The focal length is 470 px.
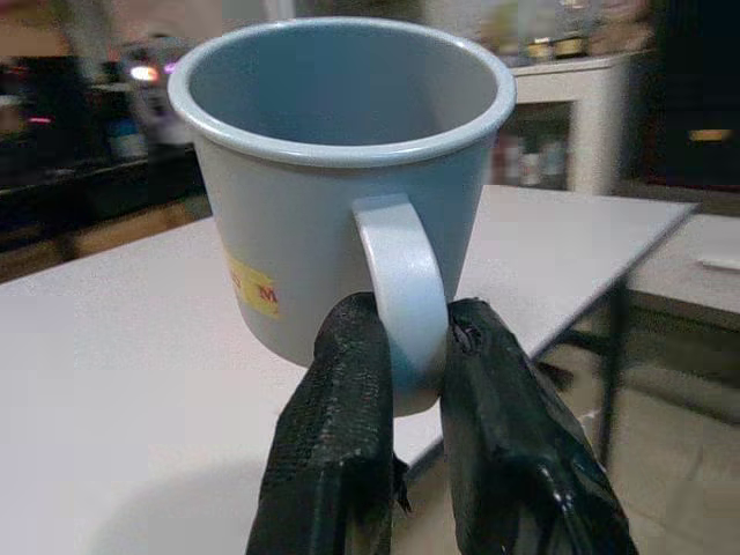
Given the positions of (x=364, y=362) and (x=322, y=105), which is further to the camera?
(x=322, y=105)

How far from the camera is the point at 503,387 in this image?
0.213 ft

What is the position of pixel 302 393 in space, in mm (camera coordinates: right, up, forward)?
(-10, -17, 67)

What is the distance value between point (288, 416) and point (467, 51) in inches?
4.04

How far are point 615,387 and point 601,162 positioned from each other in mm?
508

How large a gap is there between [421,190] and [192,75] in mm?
62

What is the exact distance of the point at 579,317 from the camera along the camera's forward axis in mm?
427

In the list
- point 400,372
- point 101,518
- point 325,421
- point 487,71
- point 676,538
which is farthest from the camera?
point 676,538

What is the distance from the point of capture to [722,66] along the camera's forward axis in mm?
875

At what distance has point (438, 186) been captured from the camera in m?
0.098

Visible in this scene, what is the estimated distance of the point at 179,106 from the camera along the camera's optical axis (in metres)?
0.097

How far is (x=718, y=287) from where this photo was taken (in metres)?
0.946

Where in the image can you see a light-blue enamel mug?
[335, 172]

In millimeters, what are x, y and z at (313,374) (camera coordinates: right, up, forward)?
(-9, -15, 70)

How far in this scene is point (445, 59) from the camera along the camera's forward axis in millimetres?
128

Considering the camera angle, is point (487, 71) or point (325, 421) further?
point (487, 71)

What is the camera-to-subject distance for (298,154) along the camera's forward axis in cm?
8.5
